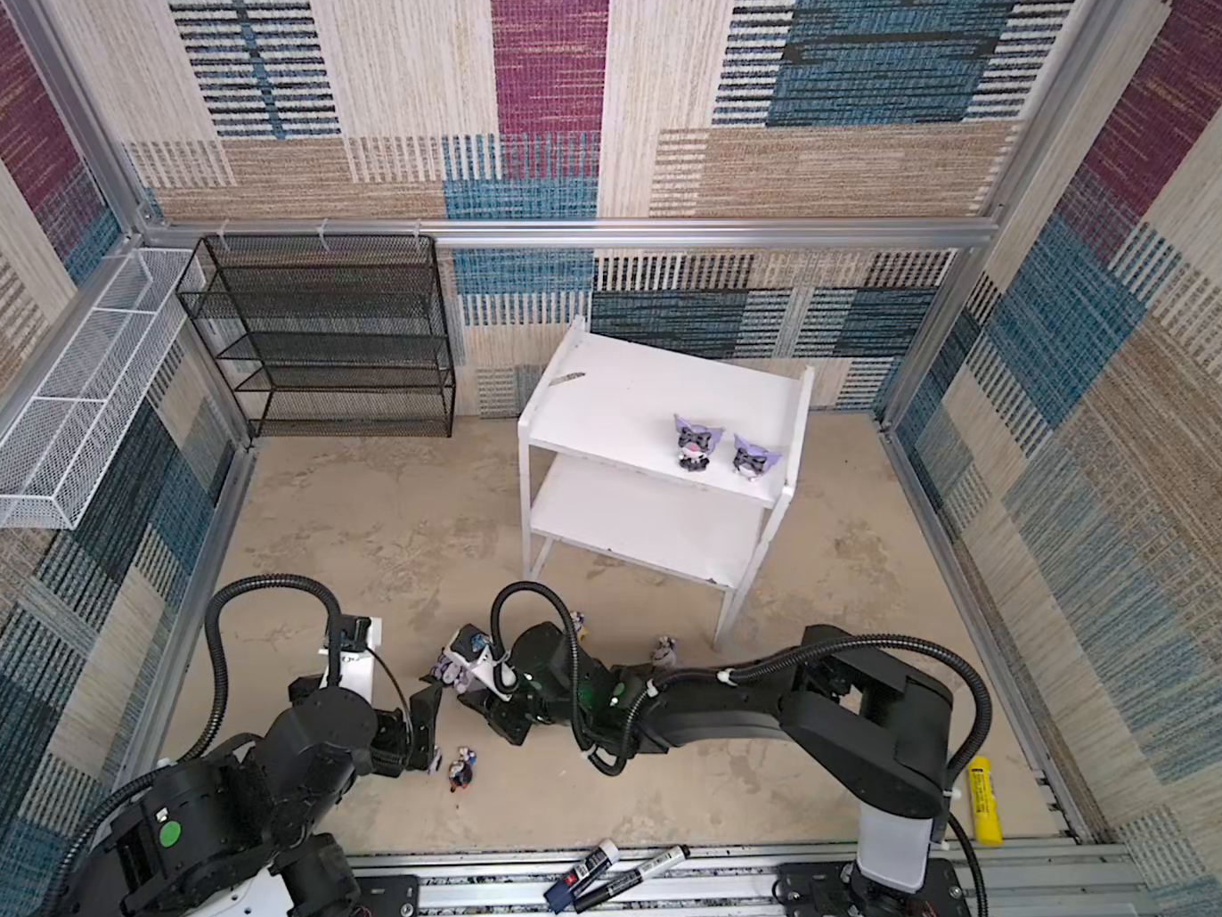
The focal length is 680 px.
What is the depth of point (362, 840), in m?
0.803
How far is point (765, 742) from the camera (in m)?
0.871
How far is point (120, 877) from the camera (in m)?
0.446
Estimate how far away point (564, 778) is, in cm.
84.4
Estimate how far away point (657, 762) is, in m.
0.856
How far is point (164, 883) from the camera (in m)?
0.435
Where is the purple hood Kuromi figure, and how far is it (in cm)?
(749, 461), 68.0 cm
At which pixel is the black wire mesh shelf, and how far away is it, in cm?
(318, 347), 114.0 cm
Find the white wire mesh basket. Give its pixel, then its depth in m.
(111, 364), 0.823 m
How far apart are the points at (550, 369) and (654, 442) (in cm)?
14.9
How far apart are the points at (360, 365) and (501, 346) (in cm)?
25.0
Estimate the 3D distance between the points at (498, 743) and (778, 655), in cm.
37.1
